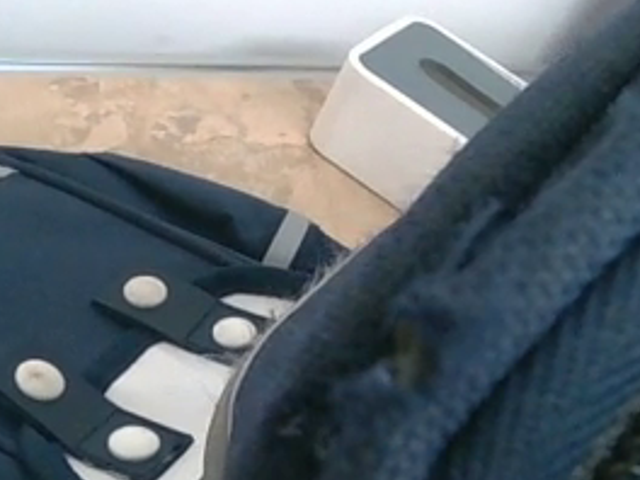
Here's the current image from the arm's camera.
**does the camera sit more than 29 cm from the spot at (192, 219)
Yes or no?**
yes

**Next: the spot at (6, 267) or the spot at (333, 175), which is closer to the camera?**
the spot at (6, 267)

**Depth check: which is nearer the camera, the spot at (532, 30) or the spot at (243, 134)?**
the spot at (243, 134)

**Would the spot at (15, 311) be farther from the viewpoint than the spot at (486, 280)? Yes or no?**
yes

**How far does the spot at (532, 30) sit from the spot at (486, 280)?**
87.9 cm

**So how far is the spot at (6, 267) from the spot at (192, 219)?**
8.1 cm

